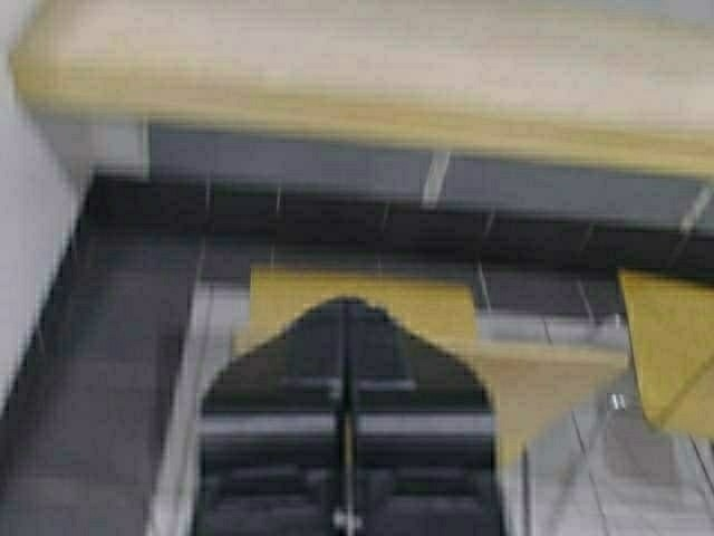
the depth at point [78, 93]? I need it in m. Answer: 1.167 m.
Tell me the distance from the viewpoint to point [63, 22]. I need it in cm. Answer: 123.1 cm.
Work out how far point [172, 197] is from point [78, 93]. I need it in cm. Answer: 65.3 cm.
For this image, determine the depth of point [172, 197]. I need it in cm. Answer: 181.5 cm.
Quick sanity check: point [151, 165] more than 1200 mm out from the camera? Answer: Yes.
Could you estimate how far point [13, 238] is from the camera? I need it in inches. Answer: 51.1 in.
